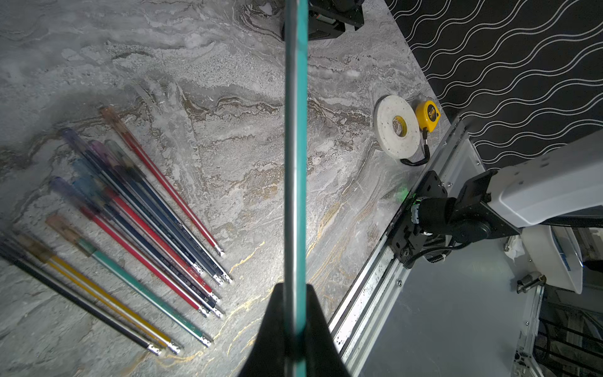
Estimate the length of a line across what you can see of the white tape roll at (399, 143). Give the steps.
True size ≈ 12.0 cm
Edges: (385, 97), (408, 157)
Size in pixels = √((408 − 385)² + (157 − 97)²) = 64 px
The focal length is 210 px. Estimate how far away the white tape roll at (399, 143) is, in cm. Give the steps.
Depth = focal length × true size ÷ size in pixels = 210 × 12.0 ÷ 64 = 39.4 cm
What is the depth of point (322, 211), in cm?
32.7
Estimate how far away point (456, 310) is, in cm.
43.5
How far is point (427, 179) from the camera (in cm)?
44.0
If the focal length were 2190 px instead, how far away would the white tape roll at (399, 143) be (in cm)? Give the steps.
Depth = focal length × true size ÷ size in pixels = 2190 × 12.0 ÷ 64 = 410.6 cm
